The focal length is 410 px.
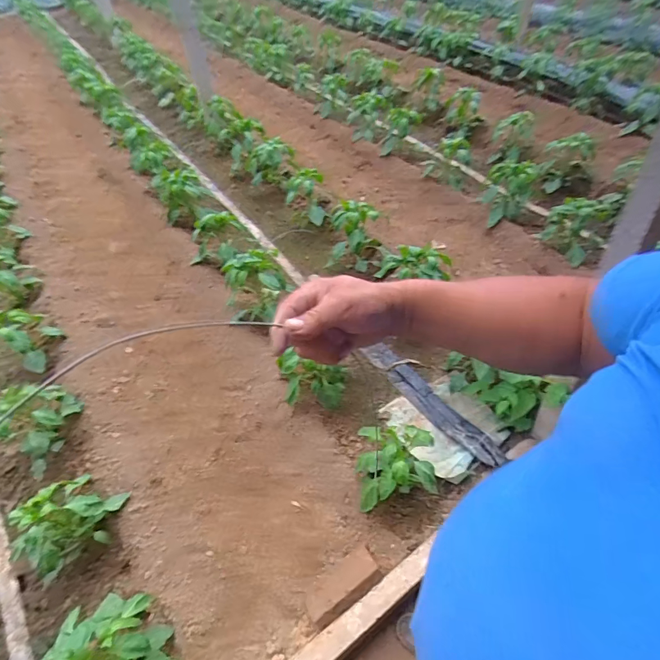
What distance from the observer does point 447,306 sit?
17.70 inches

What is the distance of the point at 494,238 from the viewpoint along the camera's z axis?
2.459 m

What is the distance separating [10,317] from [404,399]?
1.667 metres

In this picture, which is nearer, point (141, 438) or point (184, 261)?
point (141, 438)

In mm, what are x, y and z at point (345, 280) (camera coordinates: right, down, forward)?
(16, -51, 419)

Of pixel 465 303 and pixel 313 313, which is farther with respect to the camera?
pixel 465 303

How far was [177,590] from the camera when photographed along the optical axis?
124.2cm

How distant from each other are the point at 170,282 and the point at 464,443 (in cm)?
158.8

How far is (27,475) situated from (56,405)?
308 millimetres

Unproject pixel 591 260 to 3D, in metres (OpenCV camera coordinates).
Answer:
(1.430, -0.380, 2.232)

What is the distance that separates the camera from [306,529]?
137.3 cm

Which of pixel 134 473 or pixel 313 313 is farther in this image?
pixel 134 473

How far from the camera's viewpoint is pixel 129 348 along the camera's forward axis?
1.854 m

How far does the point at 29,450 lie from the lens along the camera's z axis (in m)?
1.434

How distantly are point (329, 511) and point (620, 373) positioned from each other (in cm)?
127.2

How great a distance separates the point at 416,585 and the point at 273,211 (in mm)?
2081

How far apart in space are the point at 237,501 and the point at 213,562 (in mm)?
205

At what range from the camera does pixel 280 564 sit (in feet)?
4.307

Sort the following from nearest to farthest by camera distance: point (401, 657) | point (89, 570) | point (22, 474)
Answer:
point (401, 657) → point (89, 570) → point (22, 474)

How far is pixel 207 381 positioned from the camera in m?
1.779

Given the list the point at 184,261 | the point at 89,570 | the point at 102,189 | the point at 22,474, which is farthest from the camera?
the point at 102,189

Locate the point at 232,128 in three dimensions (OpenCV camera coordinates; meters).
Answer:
(-0.608, -1.256, 2.539)

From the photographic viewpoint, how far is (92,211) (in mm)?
2464
